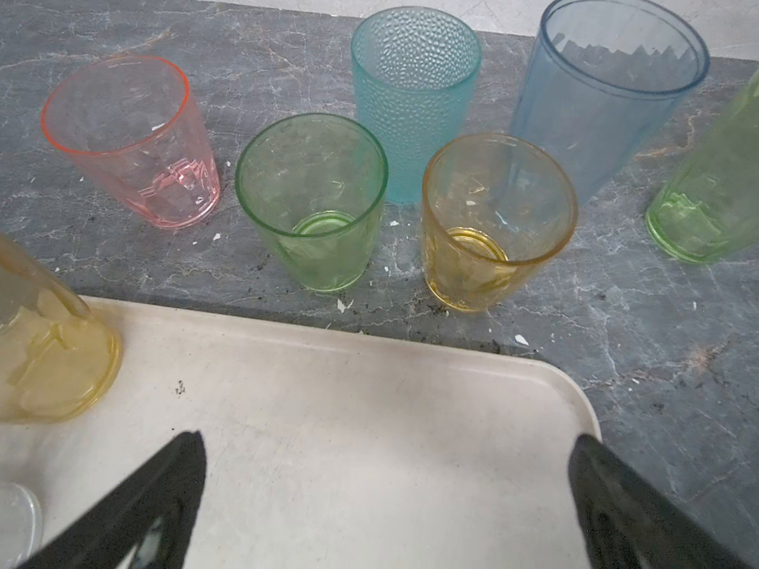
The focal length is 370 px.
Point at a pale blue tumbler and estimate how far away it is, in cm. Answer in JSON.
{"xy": [593, 43], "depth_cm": 22.3}
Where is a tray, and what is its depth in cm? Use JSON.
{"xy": [389, 452], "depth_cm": 21.7}
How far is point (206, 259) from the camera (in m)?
0.277
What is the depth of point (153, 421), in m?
0.222
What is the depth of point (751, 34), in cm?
41.8
